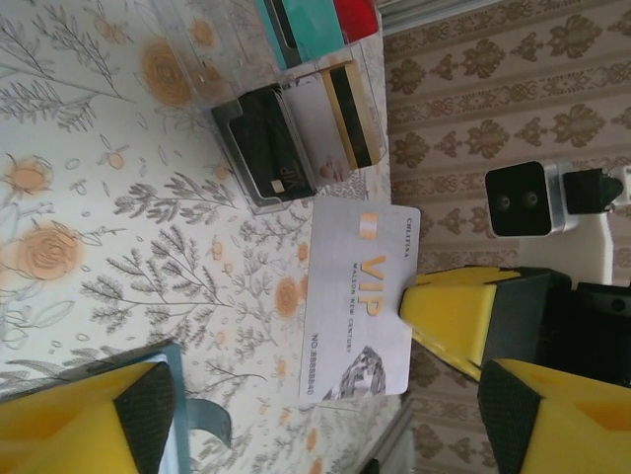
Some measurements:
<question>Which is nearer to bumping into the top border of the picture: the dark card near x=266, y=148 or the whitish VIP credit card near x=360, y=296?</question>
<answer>the dark card</answer>
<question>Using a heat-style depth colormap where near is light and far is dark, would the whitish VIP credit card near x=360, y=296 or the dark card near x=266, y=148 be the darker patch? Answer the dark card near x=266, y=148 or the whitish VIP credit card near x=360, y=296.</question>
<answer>the dark card</answer>
